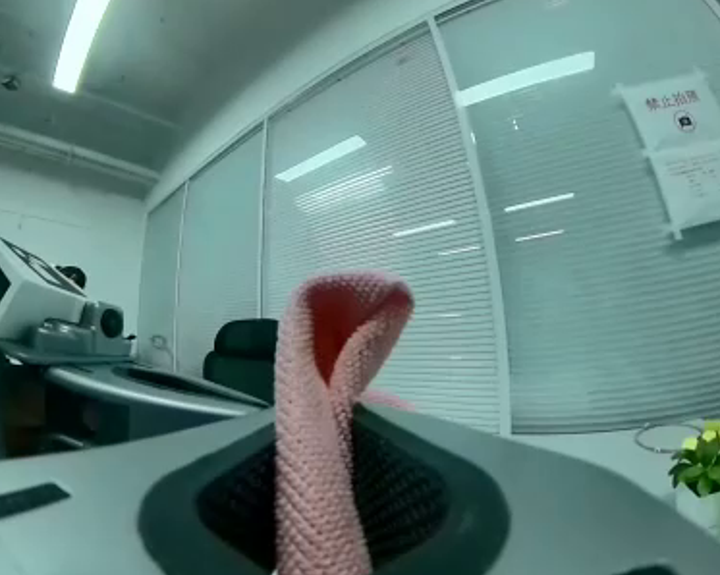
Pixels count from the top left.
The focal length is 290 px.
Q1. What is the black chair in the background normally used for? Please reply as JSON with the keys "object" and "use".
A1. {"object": "black chair", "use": "sitting on"}

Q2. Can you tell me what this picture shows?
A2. A wrist or gripper camera's view of a pink textured cloth standing up in front of a grey surface with a dark recess, in a room with glass partitions, blinds, an office chair and a small potted plant.

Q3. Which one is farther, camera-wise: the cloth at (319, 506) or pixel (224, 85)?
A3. pixel (224, 85)

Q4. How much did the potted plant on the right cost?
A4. I can't tell the plant's price from a photo.

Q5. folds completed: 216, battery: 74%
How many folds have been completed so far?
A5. 216 folds have been completed.

